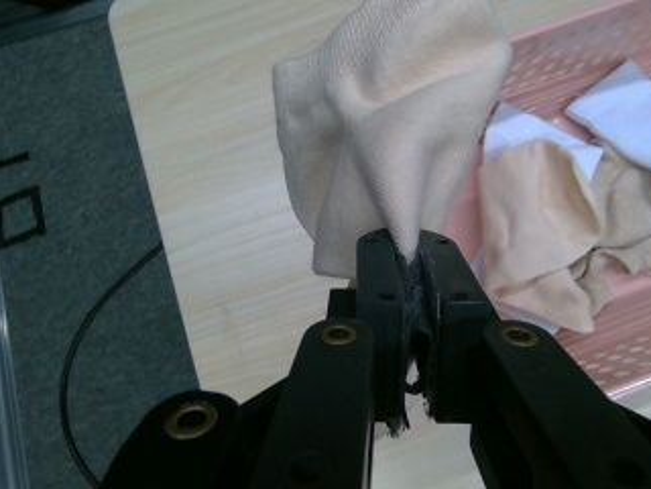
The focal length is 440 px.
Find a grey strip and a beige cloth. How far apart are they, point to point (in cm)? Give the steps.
Grey strip: pixel (3, 469), depth ~ 87.3 cm
Beige cloth: pixel (542, 223), depth ~ 27.6 cm
Gap across the image ~ 94.9 cm
Depth gap = 87.3 - 27.6 = 59.7 cm
Straight-line distance = sqrt(gap across the image**2 + depth gap**2) = sqrt(94.9**2 + 59.7**2) = 112.1 cm
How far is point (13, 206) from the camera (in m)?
0.98
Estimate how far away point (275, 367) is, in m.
0.31
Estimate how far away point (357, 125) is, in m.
0.11
